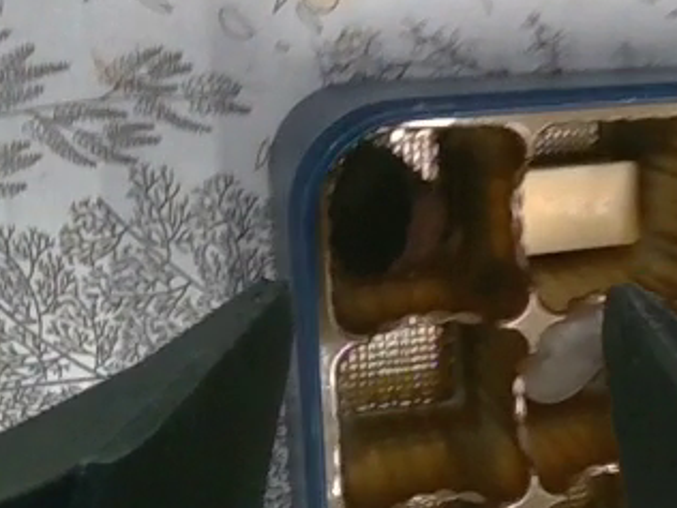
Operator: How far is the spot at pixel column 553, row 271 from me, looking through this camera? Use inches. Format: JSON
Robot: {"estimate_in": 8.5}
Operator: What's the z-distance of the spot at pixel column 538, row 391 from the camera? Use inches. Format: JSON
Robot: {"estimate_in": 9.1}
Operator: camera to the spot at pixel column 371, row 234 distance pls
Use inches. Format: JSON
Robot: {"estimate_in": 8.2}
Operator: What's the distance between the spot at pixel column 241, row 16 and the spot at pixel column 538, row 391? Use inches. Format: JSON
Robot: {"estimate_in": 4.6}
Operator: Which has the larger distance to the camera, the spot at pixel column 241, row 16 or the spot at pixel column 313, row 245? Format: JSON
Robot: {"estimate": "spot at pixel column 241, row 16"}
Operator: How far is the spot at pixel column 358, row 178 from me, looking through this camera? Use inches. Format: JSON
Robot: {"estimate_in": 8.1}
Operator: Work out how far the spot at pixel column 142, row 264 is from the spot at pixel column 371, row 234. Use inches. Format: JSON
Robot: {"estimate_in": 2.3}
